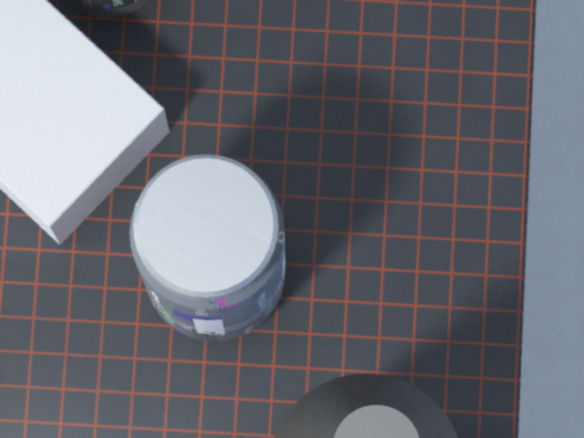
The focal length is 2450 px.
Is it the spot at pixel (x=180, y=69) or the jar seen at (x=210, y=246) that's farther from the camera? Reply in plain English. The spot at pixel (x=180, y=69) lies farther out.
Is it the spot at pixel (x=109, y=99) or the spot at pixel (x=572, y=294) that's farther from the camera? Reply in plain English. The spot at pixel (x=572, y=294) lies farther out.
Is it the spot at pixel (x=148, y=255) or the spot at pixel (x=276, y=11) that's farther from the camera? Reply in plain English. The spot at pixel (x=276, y=11) lies farther out.
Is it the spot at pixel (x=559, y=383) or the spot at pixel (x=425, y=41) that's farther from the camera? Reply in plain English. The spot at pixel (x=559, y=383) lies farther out.
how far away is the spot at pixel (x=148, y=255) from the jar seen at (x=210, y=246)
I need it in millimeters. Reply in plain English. approx 26 millimetres
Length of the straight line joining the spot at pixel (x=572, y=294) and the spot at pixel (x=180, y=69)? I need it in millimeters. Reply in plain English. About 708 millimetres, straight-line.
